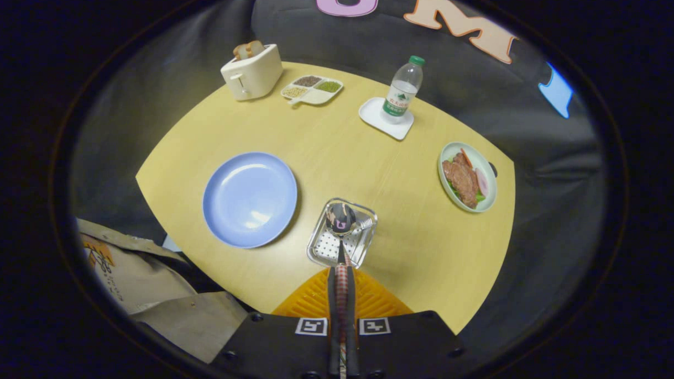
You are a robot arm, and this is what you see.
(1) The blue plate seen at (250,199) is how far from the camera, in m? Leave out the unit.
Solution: 0.344
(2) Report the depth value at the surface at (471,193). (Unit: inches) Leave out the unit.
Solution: 13.0
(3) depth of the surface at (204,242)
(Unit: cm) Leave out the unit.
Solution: 31.2
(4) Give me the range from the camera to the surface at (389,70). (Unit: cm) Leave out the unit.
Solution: 48.8
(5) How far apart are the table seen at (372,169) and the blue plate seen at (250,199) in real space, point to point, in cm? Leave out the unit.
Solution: 26.8
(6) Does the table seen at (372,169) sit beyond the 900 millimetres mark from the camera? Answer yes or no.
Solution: no
